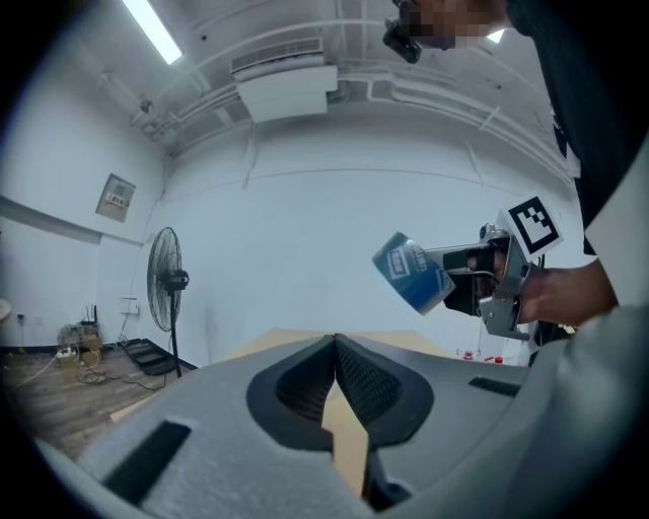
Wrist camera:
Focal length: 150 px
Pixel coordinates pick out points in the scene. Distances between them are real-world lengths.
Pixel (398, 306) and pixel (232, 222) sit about 167.1 centimeters from each other.
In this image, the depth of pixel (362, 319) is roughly 111.8 centimeters.
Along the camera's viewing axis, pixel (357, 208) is 124.7 centimeters out.
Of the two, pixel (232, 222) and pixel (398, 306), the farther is pixel (232, 222).
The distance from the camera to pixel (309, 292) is 118.6 centimeters.
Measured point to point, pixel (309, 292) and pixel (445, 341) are 122.9 centimeters apart.
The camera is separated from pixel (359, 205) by 125.0 centimeters.
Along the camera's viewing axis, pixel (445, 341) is 101.5 centimeters out.
